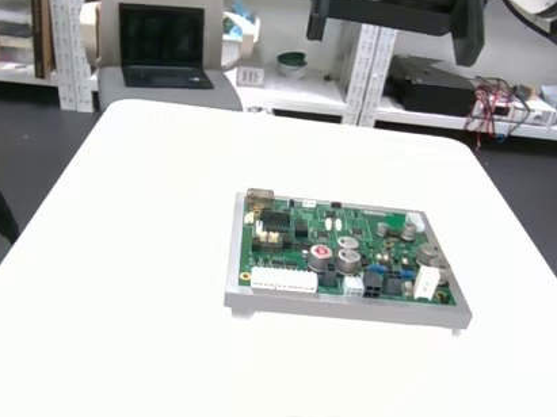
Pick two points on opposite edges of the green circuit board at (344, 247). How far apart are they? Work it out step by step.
Real size ≈ 17.9 cm
Edge pixels: (242, 237), (443, 257)
Apparent size = sqrt((443 - 242)^2 + (257 - 237)^2) = 202 px
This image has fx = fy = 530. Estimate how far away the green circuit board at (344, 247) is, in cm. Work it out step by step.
Distance = focal length * real size / apparent size = 530 * 17.9 / 202 = 47.0 cm
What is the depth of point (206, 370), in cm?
53.8
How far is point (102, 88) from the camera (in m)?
1.679
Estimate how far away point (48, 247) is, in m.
0.663
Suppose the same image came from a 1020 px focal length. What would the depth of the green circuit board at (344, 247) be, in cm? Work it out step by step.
Distance = focal length * real size / apparent size = 1020 * 17.9 / 202 = 90.4 cm
